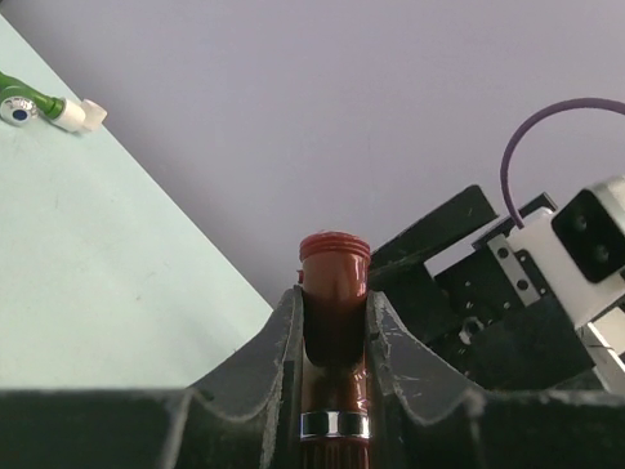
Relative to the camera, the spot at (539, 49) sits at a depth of 777 millimeters.
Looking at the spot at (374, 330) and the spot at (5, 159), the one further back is the spot at (5, 159).
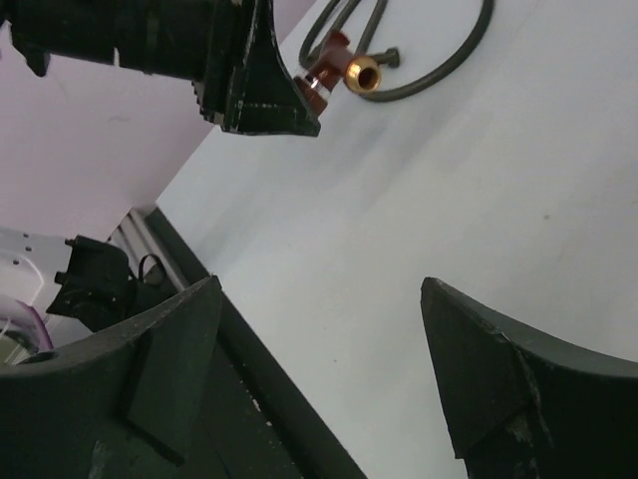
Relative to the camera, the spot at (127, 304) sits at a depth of 444 millimeters.
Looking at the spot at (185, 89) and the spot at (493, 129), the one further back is the spot at (185, 89).
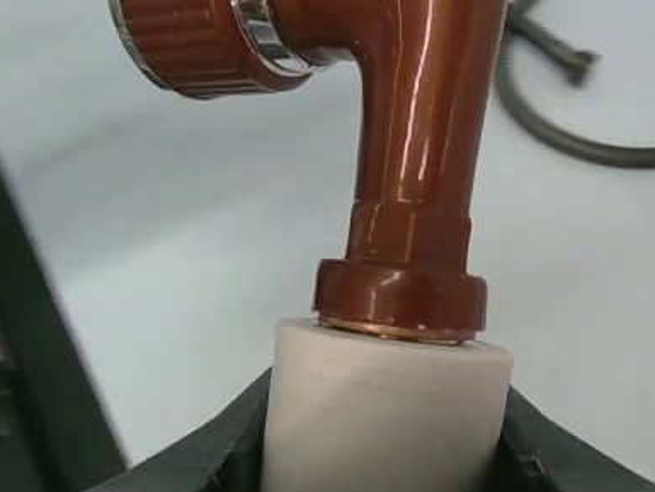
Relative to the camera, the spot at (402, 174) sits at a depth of 101 millimeters.
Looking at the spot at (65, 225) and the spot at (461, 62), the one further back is the spot at (65, 225).
